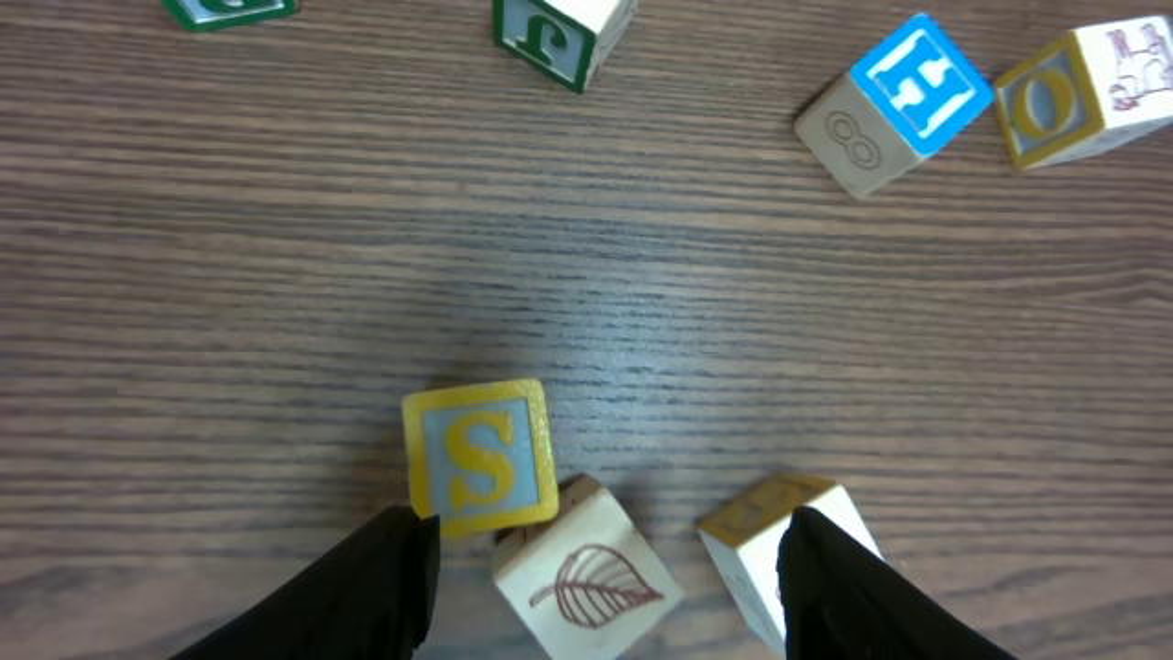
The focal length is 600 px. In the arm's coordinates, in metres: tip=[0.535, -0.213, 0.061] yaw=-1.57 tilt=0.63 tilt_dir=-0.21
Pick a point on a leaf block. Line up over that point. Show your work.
Leaf block: at (585, 585)
Spot straight below the gripper: (563, 515)
Error right in the image ≈ 0.005 m
Error up in the image ≈ -0.015 m
Image right, in the arm's axes = (cos(yaw), sin(yaw)) = (cos(-1.57), sin(-1.57)) = (0.001, -1.000)
Image up, in the arm's axes = (-sin(yaw), cos(yaw)) = (1.000, 0.001)
Move = error right × image right + error up × image up = 0.005 × (0.001, -1.000) + (-0.015) × (1.000, 0.001) = (-0.015, -0.005) m
Target = tip + move = (0.535, -0.213) + (-0.015, -0.005) = (0.520, -0.218) m
Length of the move = √((-0.015)² + (-0.005)²) = 0.016 m
Lined up already (within 0.02 m)? 0.016 < 0.02, so yes
